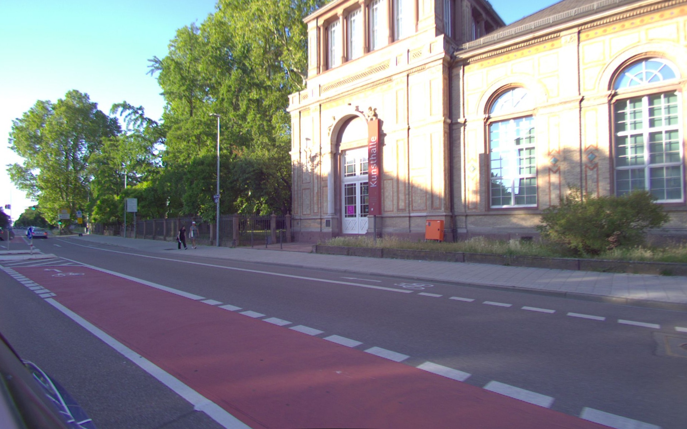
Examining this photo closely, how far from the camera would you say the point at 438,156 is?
1819 centimetres

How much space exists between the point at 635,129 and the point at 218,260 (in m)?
18.4

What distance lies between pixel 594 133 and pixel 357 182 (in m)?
12.1

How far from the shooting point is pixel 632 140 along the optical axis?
14547 millimetres

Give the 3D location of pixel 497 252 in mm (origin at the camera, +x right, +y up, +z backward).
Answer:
(5319, -1274, -11883)

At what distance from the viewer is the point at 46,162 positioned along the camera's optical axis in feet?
216

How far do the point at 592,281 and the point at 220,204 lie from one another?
22727mm

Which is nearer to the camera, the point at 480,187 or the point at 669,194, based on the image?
the point at 480,187

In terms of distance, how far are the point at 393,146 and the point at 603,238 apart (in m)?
11.6

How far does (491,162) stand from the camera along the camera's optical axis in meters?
17.8

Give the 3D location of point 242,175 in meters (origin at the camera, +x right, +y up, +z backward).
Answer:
(-6.41, 2.44, -23.80)

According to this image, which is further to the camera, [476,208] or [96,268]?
[476,208]

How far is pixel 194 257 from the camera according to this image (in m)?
18.6

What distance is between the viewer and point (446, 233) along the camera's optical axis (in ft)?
58.1

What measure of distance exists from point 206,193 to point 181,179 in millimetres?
3785

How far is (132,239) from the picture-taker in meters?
41.6

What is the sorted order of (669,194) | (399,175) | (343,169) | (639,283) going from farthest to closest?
(669,194)
(343,169)
(399,175)
(639,283)

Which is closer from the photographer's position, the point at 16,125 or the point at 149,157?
the point at 149,157

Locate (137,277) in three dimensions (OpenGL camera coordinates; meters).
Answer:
(-6.10, -1.90, -10.84)

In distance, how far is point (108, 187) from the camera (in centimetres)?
6266

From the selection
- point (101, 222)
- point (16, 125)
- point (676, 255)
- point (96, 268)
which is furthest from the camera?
point (16, 125)

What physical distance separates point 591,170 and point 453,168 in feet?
19.2

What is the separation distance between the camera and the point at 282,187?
26.6m
